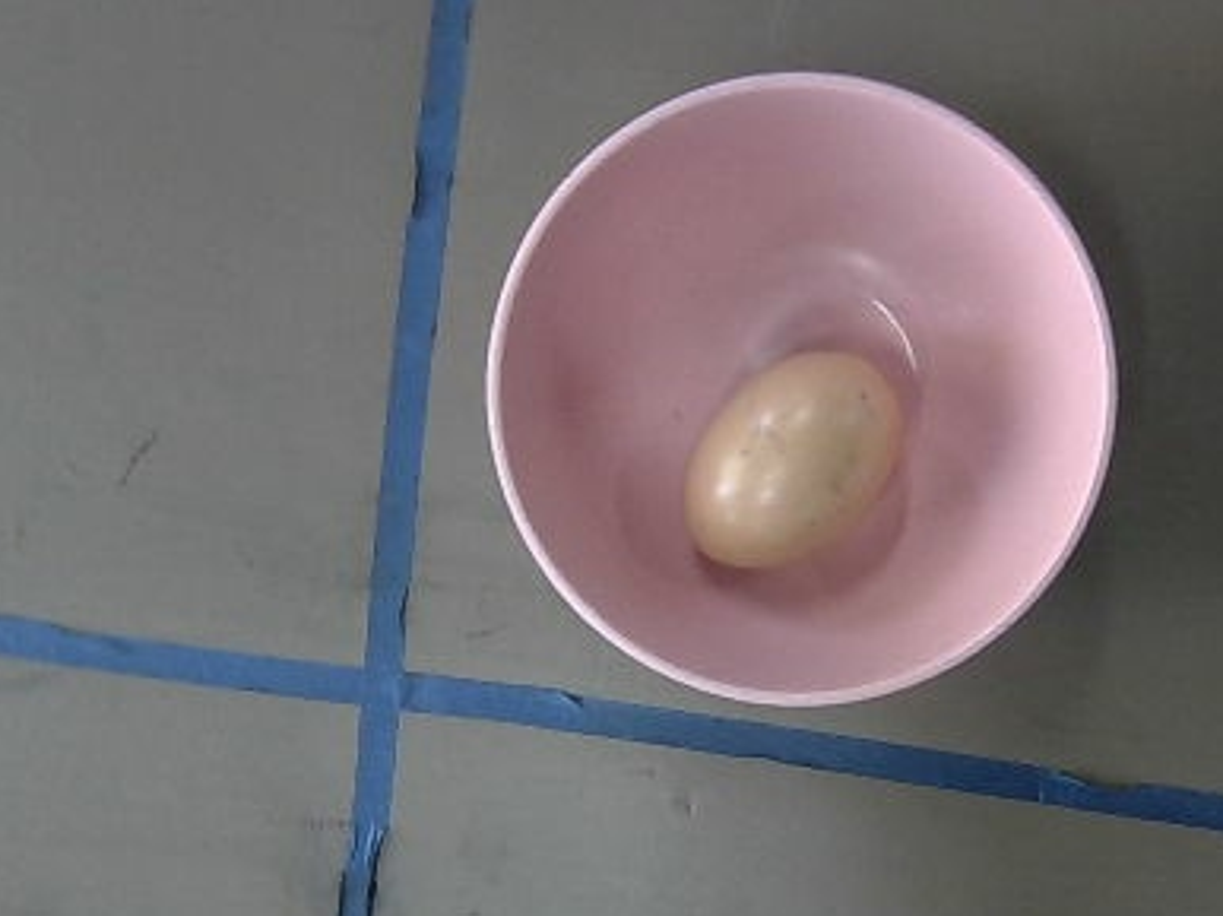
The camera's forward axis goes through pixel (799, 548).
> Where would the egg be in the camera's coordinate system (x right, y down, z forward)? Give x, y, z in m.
-0.002, -0.018, 0.340
